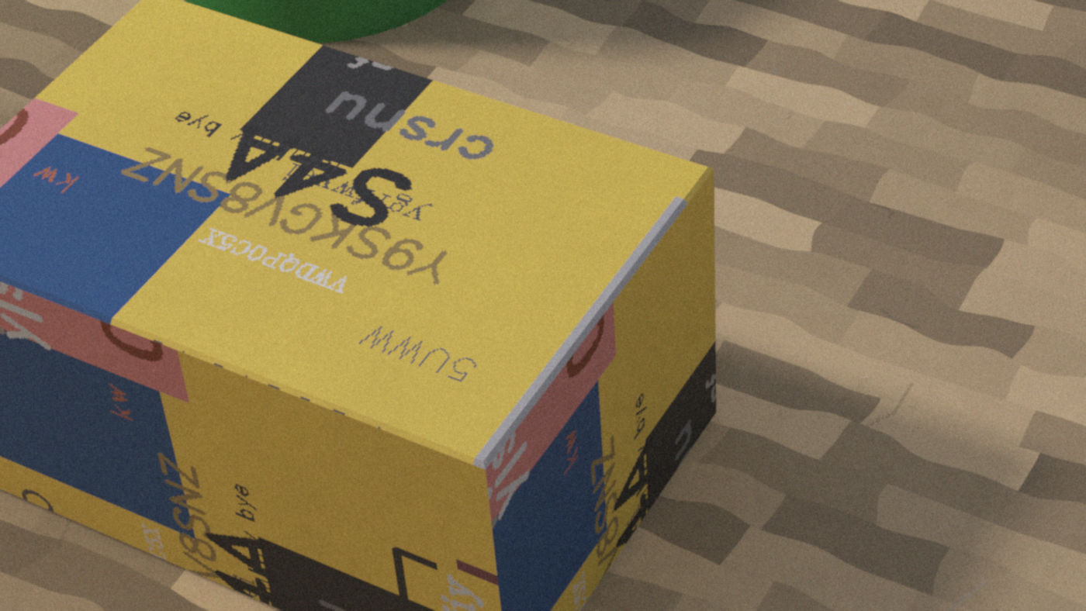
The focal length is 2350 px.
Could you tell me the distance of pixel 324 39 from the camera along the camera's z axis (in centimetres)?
55.7

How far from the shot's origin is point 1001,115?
525 millimetres

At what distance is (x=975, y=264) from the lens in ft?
1.609

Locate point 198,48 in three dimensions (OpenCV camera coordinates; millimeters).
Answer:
(-66, -49, 452)

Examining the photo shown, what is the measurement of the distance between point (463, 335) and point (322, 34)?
183 millimetres

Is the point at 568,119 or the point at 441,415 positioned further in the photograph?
the point at 568,119

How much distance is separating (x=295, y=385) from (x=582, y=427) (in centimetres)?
5.1

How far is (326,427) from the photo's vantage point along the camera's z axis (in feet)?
1.267

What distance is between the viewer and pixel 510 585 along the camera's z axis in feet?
1.297

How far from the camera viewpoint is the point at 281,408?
1.278ft

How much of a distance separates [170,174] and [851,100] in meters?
0.174

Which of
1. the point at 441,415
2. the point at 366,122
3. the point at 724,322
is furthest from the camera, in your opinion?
the point at 724,322

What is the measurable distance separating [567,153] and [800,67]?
0.132 m

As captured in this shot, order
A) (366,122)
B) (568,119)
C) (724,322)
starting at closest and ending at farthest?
(366,122) < (724,322) < (568,119)

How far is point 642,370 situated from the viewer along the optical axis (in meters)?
0.419

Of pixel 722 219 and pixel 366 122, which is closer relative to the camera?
pixel 366 122

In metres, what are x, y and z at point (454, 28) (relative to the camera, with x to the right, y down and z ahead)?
(-0.021, -0.066, 0.559)

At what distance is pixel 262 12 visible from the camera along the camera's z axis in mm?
554

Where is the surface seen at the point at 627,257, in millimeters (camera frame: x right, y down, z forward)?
(15, -8, 403)

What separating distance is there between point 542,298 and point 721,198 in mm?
121

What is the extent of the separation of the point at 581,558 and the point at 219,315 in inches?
3.11

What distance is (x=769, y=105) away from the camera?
1.744ft
